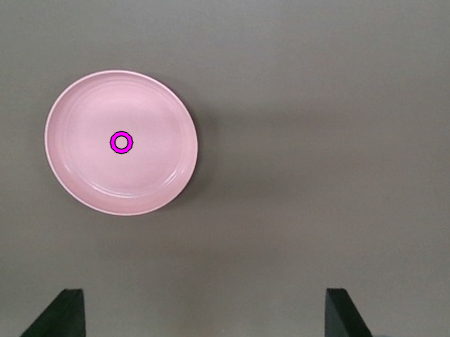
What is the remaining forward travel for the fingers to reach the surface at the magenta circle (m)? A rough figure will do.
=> 0.39 meters more.
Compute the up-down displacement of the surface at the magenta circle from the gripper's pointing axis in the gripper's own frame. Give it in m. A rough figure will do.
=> The surface at the magenta circle is 0.03 meters up.
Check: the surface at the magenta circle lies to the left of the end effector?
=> yes
